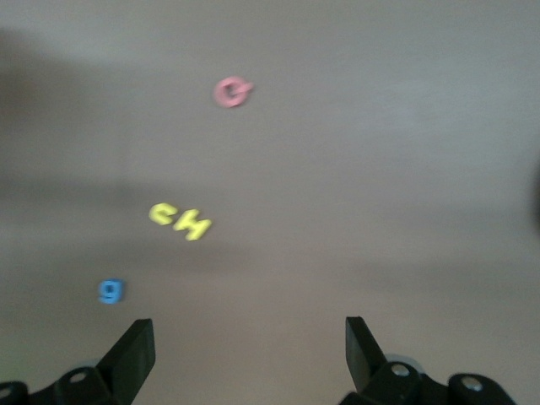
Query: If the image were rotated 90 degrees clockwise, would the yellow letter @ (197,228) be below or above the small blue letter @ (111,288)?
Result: below
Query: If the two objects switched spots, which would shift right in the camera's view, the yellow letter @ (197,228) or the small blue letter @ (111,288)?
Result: the small blue letter
